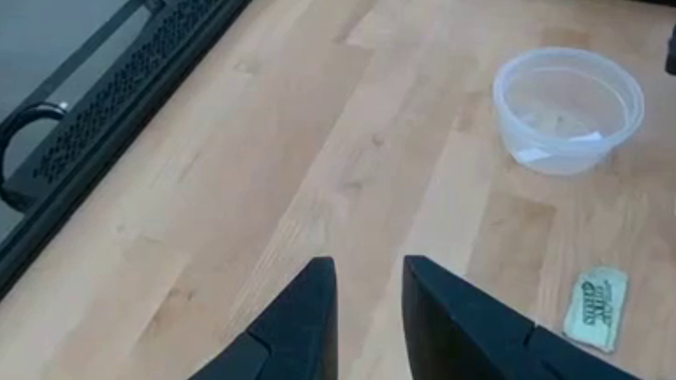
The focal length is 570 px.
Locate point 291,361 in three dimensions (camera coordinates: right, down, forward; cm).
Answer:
(-0.6, 2.0, 6.7)

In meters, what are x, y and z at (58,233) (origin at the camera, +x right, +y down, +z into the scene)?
(-0.223, 0.035, 0.445)

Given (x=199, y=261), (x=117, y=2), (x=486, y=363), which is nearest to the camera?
(x=486, y=363)

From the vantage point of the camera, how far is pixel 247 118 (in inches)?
20.26

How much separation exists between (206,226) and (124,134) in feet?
0.41

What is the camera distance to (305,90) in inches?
20.95

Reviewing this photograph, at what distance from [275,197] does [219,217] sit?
0.05 m

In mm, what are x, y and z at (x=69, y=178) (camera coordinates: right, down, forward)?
(-220, -9, 455)

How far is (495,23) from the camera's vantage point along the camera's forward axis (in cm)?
57.8

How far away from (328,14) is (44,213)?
344mm

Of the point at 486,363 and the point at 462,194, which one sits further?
the point at 462,194

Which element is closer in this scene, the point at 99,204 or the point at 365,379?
the point at 365,379

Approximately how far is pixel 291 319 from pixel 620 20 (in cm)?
59.8

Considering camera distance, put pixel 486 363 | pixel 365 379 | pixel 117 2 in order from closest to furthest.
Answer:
pixel 486 363 < pixel 365 379 < pixel 117 2

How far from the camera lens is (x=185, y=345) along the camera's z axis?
381 mm

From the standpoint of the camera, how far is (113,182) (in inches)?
18.72

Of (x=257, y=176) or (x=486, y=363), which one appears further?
(x=257, y=176)

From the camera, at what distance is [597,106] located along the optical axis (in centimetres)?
46.7

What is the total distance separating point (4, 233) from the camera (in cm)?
157.4

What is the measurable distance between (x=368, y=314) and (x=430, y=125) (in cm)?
18.5

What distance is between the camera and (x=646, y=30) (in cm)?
55.8

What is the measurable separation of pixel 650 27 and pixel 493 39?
0.15m

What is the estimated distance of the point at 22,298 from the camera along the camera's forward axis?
40.9 cm
